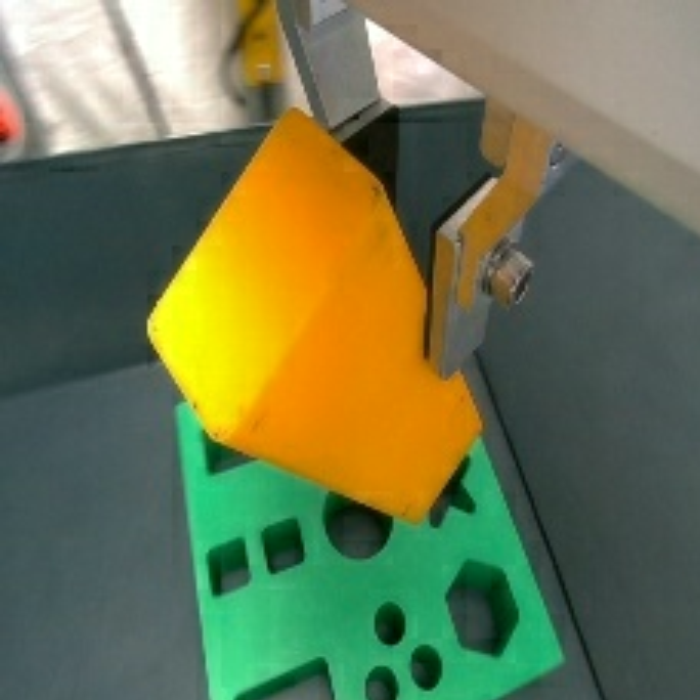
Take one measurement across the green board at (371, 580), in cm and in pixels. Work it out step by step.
Actual size: about 23.3 cm
Edges: (201, 601), (527, 561)
Size in pixels = sqrt((527 - 201)^2 + (601 - 561)^2) = 328 px
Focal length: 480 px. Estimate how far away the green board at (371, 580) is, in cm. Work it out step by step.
Depth = focal length * actual size / size in pixels = 480 * 23.3 / 328 = 34.1 cm
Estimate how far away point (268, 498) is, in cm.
35.8
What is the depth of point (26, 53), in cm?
37.7
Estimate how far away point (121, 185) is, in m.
0.37
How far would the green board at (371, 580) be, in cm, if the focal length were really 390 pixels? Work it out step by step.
Depth = focal length * actual size / size in pixels = 390 * 23.3 / 328 = 27.7 cm
